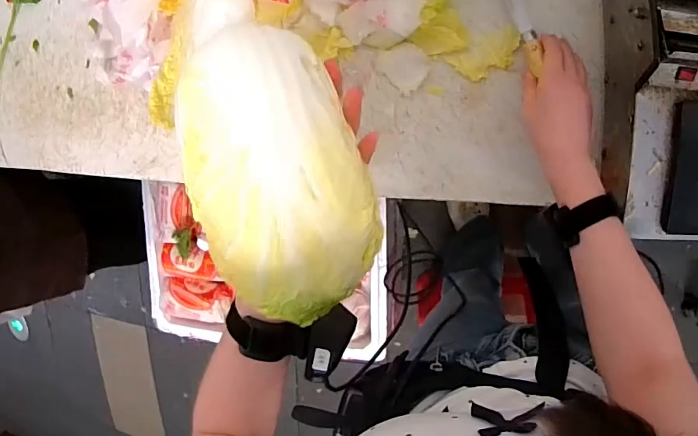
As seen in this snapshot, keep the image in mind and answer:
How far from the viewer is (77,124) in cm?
64.0

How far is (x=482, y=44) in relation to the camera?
19.12 inches

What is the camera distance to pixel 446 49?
490mm

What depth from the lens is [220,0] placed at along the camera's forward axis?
1.501ft

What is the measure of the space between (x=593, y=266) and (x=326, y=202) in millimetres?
254

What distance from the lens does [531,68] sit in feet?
1.447

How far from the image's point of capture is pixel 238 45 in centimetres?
24.4

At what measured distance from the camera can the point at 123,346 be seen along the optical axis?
1780 mm

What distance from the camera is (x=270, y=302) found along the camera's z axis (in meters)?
0.251

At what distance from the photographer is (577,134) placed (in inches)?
15.66

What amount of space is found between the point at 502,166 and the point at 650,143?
176 mm

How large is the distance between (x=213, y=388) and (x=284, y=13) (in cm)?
39.3

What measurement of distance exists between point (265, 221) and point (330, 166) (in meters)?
0.043

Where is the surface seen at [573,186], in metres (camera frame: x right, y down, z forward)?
(0.198, -0.024, 0.389)

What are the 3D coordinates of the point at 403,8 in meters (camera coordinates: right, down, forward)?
(0.058, -0.219, 0.466)

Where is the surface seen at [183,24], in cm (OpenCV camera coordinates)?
(-17.9, -20.5, 46.2)
